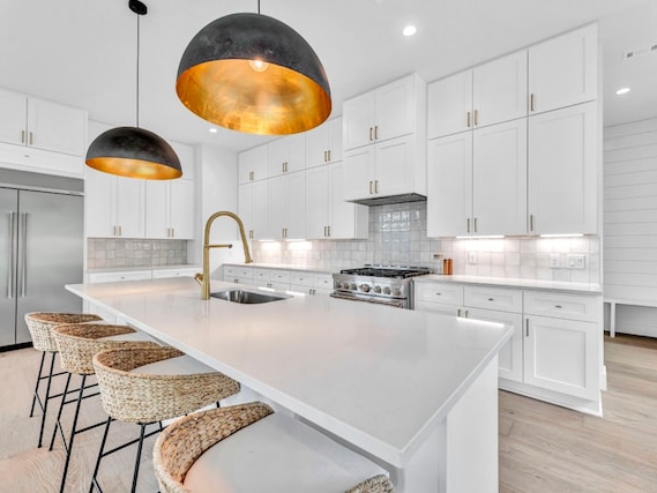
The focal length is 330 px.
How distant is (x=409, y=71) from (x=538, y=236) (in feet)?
6.13

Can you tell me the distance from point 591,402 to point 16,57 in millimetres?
5257

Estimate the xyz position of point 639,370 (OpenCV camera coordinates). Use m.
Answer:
(2.86, 1.14, 3.06)

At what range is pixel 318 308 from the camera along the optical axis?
1.71m

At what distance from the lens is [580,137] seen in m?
2.47

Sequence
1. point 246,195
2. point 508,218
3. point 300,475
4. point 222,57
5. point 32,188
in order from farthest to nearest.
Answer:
point 246,195 → point 32,188 → point 508,218 → point 222,57 → point 300,475

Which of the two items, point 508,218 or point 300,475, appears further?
point 508,218

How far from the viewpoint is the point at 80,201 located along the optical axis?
3904 millimetres

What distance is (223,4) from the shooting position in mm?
2211

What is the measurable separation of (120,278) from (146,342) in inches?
117

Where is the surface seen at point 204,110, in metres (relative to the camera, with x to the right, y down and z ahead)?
(-0.55, -0.61, 1.48)

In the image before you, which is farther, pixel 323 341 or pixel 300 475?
pixel 323 341

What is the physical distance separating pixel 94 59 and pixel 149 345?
2702mm

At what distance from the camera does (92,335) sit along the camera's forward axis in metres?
1.88

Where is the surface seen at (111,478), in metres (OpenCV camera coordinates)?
(-1.09, 1.17, 1.66)

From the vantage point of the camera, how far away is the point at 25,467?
175cm

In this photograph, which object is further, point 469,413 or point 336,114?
point 336,114

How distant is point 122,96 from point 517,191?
400 cm

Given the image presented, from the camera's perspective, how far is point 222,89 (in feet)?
4.75

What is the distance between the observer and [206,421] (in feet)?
2.97

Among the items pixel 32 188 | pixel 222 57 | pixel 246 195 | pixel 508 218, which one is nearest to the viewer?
pixel 222 57

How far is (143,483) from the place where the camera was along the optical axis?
1610 mm

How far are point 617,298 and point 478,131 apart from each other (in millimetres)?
3051
